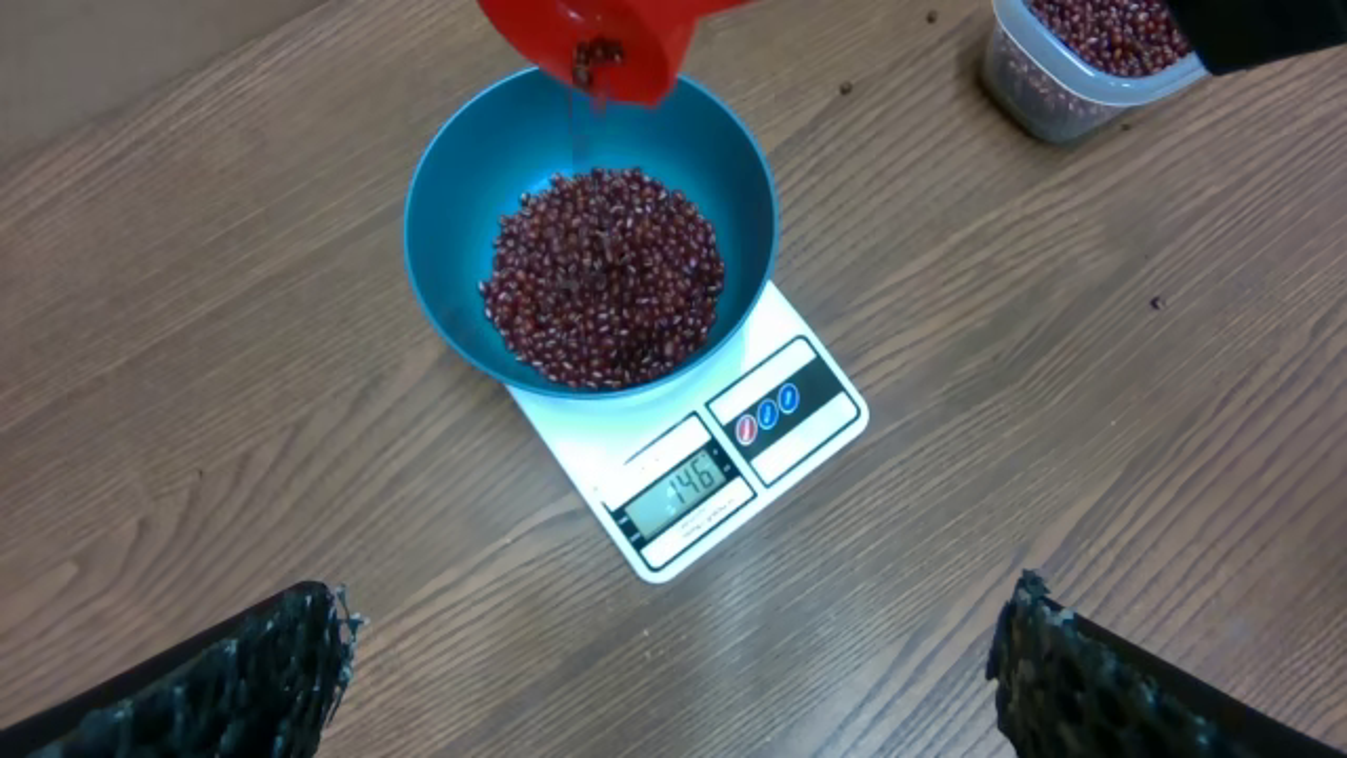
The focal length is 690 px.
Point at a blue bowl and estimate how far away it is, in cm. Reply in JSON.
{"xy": [508, 144], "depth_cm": 34.5}
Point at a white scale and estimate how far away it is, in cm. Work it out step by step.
Pixel: (680, 455)
Edges: (581, 492), (809, 329)
Span in the image = sqrt((809 - 581)^2 + (492 - 329)^2) = 280 px
True span ≈ 15.0 cm
Depth = focal length * true span / span in the image = 690 * 15.0 / 280 = 37.0 cm
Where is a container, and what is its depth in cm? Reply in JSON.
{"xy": [1059, 95], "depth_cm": 38.1}
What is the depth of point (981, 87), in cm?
44.2
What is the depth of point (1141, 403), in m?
0.389
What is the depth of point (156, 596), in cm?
35.7
